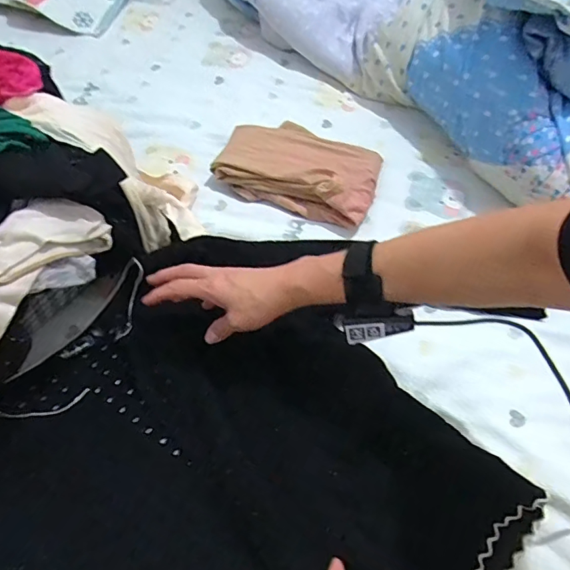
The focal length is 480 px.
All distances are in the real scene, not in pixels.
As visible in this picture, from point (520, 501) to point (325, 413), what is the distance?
205mm

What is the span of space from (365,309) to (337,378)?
0.388 ft

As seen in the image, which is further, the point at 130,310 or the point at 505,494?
the point at 130,310

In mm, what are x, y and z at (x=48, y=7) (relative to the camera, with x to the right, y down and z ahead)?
(-501, -587, 1014)

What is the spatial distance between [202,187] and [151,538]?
1.618ft

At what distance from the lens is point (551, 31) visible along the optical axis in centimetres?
62.4

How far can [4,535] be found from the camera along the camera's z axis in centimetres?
45.2

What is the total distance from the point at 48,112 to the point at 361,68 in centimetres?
56.1

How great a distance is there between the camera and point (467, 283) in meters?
0.39

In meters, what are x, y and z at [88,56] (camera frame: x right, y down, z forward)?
(-0.396, -0.461, 0.968)

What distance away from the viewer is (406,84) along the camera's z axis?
2.672 feet

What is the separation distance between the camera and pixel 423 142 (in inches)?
32.14

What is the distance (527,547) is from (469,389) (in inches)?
6.43

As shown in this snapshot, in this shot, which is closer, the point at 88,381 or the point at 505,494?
the point at 505,494

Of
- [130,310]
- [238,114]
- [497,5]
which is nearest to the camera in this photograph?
[130,310]

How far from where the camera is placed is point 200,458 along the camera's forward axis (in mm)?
500

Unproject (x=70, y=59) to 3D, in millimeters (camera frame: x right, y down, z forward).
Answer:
(-430, -453, 963)

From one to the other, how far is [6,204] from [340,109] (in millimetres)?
602

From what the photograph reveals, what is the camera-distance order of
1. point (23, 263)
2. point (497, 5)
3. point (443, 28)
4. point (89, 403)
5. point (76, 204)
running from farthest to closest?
point (443, 28), point (497, 5), point (89, 403), point (76, 204), point (23, 263)

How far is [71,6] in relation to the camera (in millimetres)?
1030

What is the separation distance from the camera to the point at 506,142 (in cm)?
65.6

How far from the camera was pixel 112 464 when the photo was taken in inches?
19.44
